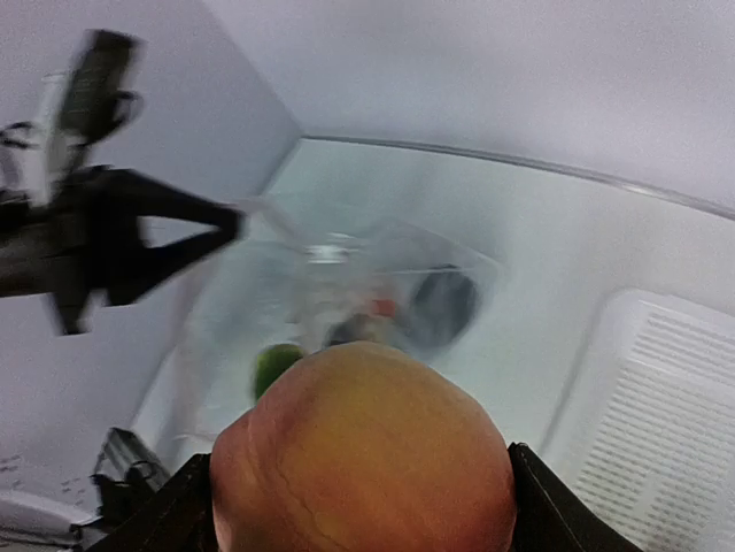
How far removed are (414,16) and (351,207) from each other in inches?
12.87

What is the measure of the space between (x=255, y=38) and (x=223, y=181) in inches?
11.11

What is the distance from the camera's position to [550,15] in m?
0.339

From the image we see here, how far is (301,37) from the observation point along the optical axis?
0.567 metres

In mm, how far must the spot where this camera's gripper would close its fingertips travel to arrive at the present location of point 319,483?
25

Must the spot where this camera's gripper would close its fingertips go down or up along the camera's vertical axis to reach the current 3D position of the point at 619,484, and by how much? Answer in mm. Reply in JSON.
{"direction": "down", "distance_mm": 169}

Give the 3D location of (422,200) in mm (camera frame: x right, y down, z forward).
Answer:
(98, -119, 605)

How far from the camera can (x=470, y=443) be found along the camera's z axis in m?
0.080

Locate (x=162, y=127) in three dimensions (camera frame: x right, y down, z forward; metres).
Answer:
(-0.340, -0.259, 0.592)

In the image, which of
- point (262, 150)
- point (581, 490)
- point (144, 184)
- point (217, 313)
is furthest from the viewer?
point (262, 150)

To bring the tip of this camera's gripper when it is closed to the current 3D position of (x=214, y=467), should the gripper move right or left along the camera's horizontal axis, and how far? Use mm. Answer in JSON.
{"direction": "left", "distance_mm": 34}

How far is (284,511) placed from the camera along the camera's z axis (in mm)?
70

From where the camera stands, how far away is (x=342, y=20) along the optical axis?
496 millimetres

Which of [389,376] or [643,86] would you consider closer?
[389,376]

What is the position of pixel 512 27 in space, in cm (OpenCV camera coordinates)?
(18.3, -29.8, 38.3)

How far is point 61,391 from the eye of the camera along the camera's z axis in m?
0.548

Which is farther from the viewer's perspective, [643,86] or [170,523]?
[643,86]

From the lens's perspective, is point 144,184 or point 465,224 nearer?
point 144,184

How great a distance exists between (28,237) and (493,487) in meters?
0.225

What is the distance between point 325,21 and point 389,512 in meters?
0.622

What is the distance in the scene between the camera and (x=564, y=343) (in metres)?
0.421

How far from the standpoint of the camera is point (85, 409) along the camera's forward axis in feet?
1.953

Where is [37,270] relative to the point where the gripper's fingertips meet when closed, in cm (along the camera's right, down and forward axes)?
(-16.8, -5.5, 6.6)

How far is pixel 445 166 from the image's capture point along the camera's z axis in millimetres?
616

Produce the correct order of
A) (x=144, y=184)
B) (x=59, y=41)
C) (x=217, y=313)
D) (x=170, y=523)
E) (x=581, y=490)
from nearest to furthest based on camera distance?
(x=170, y=523)
(x=144, y=184)
(x=581, y=490)
(x=59, y=41)
(x=217, y=313)

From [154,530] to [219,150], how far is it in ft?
2.422

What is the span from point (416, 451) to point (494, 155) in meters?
0.598
